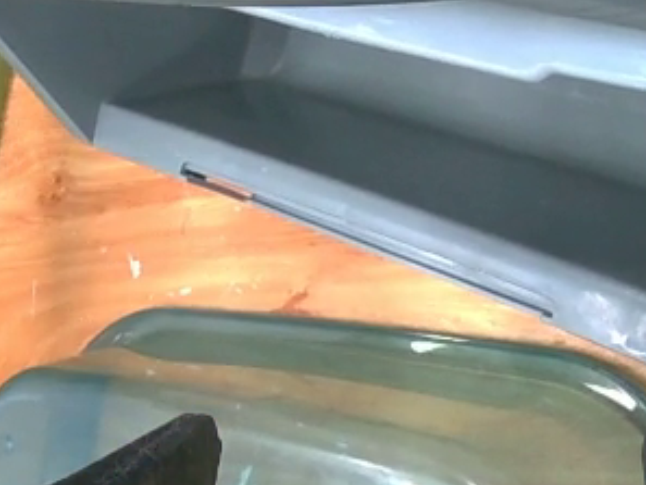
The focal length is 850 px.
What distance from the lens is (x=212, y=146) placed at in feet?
1.072

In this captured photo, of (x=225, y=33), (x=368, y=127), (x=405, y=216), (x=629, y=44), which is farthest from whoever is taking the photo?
(x=225, y=33)

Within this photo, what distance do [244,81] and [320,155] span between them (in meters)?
0.110

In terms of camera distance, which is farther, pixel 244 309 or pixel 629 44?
pixel 244 309

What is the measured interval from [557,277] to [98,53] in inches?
8.49

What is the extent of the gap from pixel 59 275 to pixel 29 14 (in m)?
0.222

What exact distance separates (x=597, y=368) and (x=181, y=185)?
24.6 cm

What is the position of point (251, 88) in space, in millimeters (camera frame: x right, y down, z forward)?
(-31, -69, 405)

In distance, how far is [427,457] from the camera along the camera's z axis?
269 mm

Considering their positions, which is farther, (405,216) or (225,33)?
(225,33)

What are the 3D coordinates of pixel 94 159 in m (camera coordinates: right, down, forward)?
(-0.126, -0.045, 0.510)

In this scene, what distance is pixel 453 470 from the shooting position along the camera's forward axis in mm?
263

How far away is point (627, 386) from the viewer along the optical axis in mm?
300

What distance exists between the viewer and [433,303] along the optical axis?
35.9cm

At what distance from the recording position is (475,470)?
26.3 centimetres

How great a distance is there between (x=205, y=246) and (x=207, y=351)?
54 millimetres

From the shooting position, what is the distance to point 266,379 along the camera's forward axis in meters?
0.405

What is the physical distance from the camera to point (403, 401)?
0.363m

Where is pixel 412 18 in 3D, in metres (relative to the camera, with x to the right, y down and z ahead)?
(0.024, -0.058, 0.224)

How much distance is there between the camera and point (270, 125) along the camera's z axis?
1.153 feet

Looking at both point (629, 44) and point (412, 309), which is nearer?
point (629, 44)

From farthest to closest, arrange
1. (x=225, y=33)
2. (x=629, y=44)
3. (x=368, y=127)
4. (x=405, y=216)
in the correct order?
(x=225, y=33), (x=368, y=127), (x=405, y=216), (x=629, y=44)

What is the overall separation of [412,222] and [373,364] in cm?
12.4
